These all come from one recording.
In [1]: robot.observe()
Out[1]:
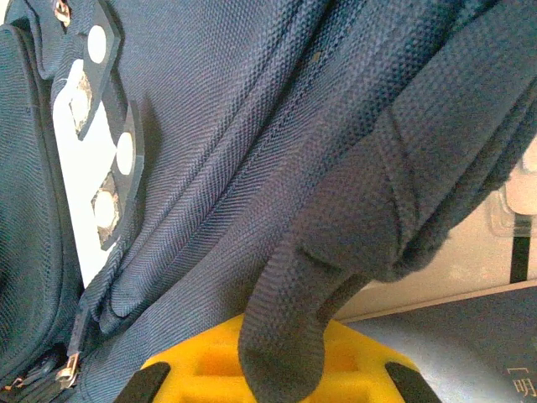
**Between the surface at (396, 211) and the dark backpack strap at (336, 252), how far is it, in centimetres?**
1.3 cm

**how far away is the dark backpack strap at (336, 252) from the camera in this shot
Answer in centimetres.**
6.2 cm

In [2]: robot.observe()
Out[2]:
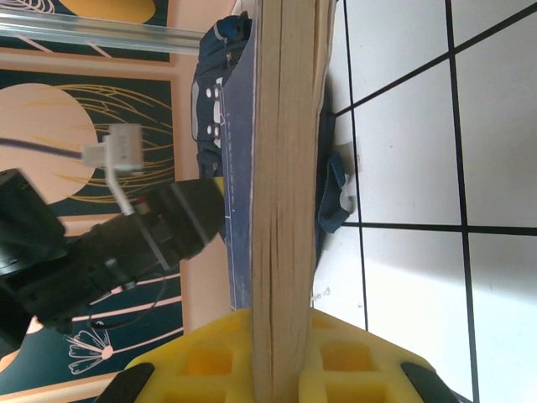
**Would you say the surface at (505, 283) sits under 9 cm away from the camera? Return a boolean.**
false

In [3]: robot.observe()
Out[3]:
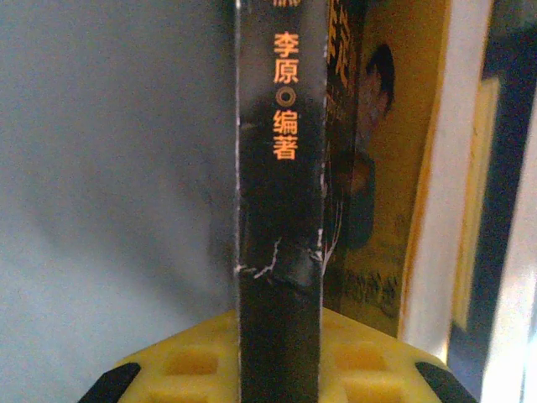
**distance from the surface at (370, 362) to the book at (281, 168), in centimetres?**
4.5 cm

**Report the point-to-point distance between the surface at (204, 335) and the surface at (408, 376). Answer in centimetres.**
4.2 cm

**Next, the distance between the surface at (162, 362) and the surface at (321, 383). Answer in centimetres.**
3.0 cm

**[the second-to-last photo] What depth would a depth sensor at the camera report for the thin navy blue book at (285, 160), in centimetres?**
6.4 cm

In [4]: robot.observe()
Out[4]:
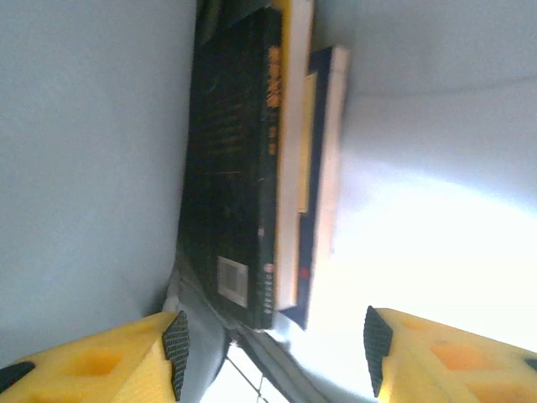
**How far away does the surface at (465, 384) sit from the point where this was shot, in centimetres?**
5.5 cm

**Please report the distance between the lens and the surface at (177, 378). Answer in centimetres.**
8.5 cm

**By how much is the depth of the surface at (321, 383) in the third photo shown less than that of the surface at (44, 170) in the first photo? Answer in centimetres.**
11.3 cm

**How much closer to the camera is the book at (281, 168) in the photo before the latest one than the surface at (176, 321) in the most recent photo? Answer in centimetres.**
3.3 cm

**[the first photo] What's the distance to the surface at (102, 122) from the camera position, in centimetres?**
13.9 cm

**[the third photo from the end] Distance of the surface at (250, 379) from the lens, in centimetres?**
6.0 cm

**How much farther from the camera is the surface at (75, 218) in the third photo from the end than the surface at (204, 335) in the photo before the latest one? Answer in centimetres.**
63.6 cm

